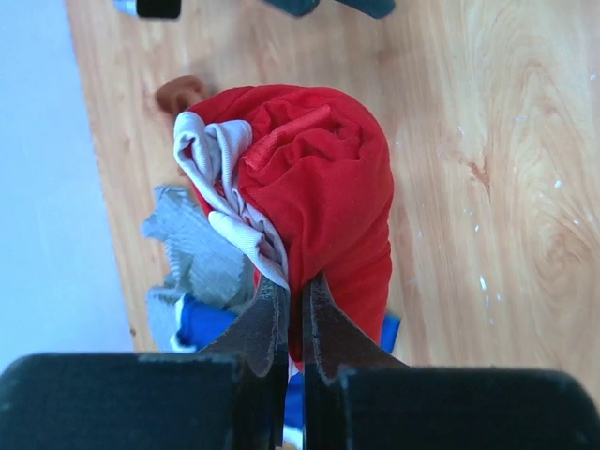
For this image, determine the depth of the red underwear at (317, 177). Use m. A rough figure will do. -> 0.12
For this image, determine the depth of point (36, 42). Use m. A rough figure will do. -> 0.53
For this image, determine the depth of point (111, 142). Use m. A rough figure will do. -> 0.54
For this image, determine the depth of point (166, 205). Use m. A rough figure will do. -> 0.44
For this image, determine the depth of point (34, 287). Use m. A rough figure will do. -> 0.50
